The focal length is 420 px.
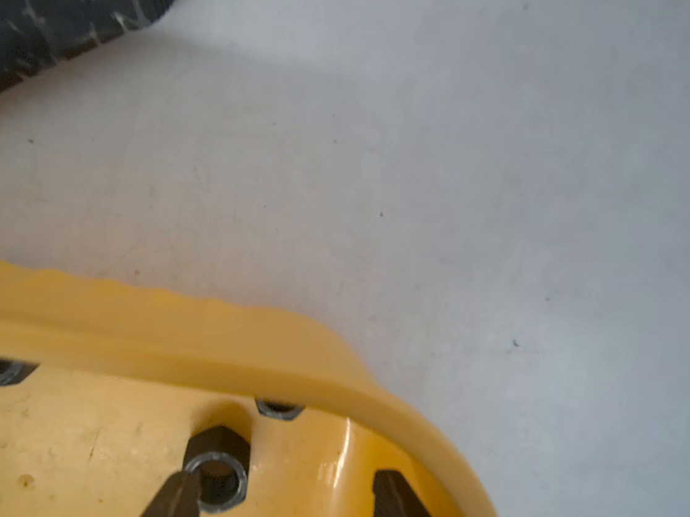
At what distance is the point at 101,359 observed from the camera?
58 millimetres

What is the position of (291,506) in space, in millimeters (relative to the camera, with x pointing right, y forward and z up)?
(-19, 142, -80)

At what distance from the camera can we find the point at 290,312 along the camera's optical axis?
0.128m

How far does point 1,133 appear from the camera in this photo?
0.341 feet

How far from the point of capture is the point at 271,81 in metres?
0.114

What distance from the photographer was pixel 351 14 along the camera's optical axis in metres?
0.115

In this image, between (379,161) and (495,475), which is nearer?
(379,161)

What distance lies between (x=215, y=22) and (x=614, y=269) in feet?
0.457

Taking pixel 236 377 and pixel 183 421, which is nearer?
pixel 236 377

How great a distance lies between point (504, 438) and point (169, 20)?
16.2cm

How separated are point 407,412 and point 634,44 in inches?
4.85

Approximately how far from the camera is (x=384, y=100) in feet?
0.397

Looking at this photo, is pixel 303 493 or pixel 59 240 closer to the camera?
pixel 59 240

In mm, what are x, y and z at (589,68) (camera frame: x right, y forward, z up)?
(69, 130, 51)

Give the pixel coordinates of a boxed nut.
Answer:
[219, 475]

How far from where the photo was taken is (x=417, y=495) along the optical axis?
87 millimetres

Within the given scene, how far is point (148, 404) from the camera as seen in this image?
125mm

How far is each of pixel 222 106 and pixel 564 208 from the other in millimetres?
107
